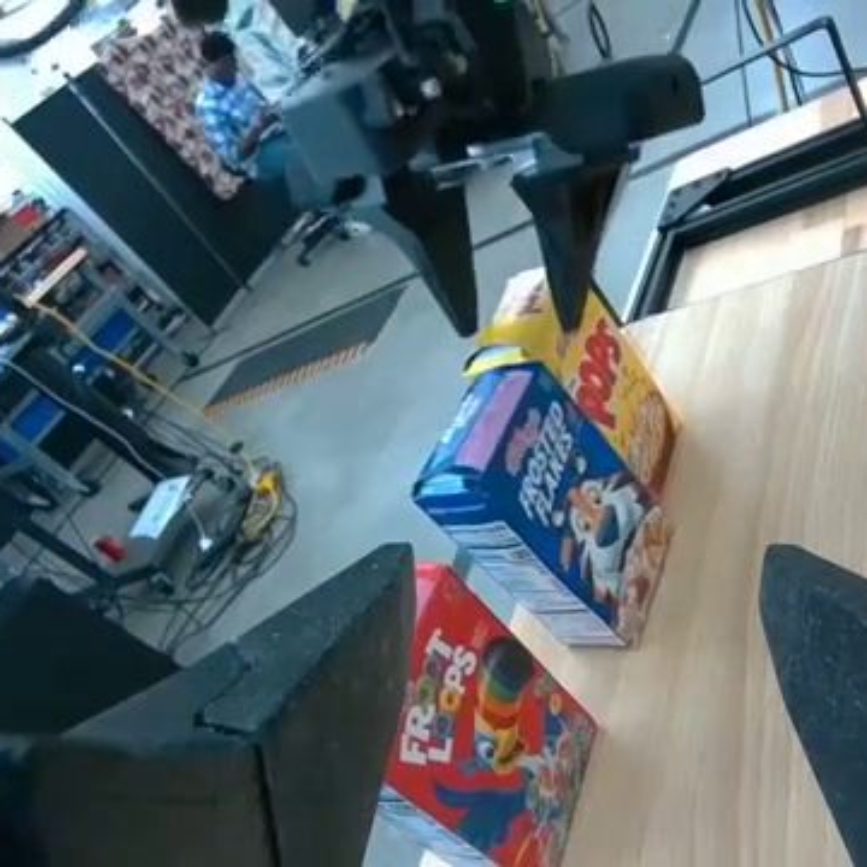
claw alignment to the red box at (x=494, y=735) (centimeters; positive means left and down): 2.0, 14.4
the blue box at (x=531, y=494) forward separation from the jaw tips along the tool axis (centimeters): 19.6
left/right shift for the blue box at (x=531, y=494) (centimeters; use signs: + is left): 0.6
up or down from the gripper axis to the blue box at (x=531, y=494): down
